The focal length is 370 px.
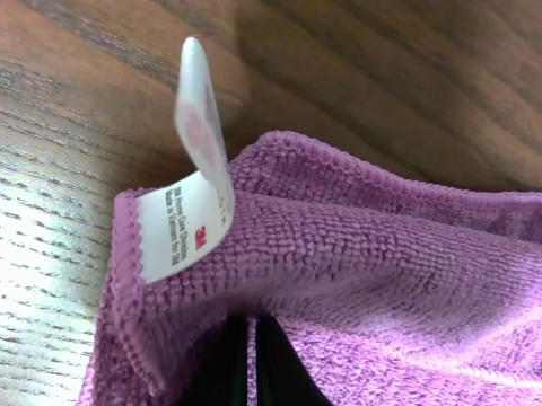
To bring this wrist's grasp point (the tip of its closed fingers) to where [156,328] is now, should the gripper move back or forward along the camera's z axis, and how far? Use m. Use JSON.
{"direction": "back", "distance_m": 0.021}

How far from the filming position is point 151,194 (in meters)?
0.082

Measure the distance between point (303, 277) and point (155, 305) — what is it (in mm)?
33

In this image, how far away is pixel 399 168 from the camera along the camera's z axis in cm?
10.9

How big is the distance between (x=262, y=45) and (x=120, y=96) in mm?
36

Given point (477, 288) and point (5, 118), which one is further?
point (477, 288)

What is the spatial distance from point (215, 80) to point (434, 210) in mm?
71

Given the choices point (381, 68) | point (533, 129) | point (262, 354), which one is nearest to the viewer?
point (262, 354)

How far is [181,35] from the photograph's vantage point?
0.274 ft

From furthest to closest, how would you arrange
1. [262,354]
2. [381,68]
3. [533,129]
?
[533,129]
[381,68]
[262,354]

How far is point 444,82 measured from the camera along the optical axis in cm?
10.7

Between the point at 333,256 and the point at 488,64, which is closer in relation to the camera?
the point at 333,256

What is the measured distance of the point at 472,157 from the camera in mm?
116

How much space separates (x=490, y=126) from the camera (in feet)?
0.377

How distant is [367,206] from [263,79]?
0.143 ft

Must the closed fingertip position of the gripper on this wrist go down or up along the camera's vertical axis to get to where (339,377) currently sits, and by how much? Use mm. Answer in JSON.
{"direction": "down", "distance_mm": 18}

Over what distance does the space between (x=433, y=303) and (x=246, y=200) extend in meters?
0.059

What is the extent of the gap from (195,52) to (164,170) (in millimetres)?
29

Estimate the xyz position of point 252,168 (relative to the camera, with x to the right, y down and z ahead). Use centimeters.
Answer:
(-0.5, -0.8, 8.9)

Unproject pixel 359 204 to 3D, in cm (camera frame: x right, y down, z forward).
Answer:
(2.4, 0.0, 10.1)

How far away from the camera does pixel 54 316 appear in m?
0.091

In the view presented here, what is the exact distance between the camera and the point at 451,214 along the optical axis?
0.110 m

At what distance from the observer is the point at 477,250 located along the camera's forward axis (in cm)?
10.5

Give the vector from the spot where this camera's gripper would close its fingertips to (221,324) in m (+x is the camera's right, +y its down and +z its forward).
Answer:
(-0.004, -0.006, -0.012)

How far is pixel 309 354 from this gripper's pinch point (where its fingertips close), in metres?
0.022

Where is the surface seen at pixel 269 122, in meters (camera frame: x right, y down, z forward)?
(-0.001, -0.021, 0.095)

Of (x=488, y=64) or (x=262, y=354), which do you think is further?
(x=488, y=64)
